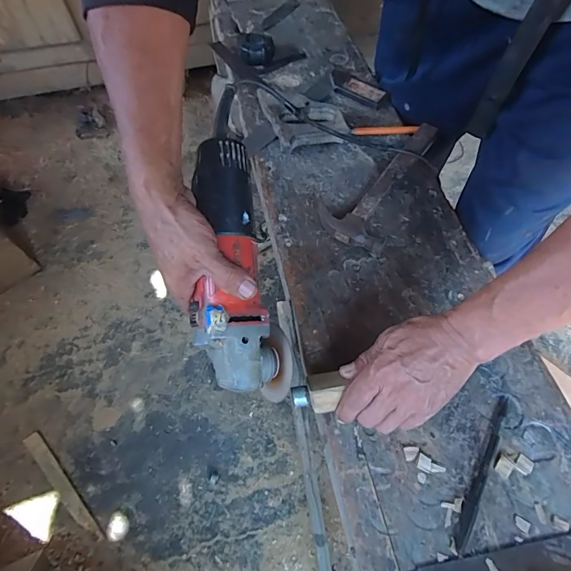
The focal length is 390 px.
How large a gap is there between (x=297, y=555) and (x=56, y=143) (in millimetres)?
1328

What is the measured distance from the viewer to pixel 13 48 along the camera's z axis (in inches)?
42.92

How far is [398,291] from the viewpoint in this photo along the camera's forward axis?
477 mm

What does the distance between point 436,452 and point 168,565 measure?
0.607 m

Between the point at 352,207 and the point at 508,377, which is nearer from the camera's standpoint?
the point at 508,377

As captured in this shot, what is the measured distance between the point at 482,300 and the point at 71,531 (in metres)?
0.842

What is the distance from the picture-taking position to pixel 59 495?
77.6 cm

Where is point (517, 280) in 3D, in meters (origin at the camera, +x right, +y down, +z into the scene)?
(0.188, -0.004, 0.313)

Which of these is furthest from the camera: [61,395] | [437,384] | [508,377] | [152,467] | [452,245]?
[61,395]

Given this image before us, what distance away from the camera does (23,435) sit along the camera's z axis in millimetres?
830

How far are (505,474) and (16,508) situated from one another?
0.866 m

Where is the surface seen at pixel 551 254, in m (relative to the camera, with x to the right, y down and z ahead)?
(0.204, -0.024, 0.297)

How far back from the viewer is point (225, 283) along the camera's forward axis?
0.336m

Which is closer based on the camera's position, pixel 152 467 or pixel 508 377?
pixel 508 377

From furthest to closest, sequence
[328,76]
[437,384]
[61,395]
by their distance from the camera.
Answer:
[61,395] > [328,76] > [437,384]

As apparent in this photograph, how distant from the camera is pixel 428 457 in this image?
376 mm

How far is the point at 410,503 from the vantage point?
0.358 metres

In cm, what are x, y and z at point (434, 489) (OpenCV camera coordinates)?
(14.1, 19.2, 36.4)

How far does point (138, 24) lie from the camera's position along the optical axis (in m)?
0.287

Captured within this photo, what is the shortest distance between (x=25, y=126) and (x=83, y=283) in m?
0.637

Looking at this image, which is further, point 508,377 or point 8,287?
point 8,287

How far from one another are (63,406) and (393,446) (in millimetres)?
784

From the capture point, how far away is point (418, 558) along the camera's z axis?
13.23 inches
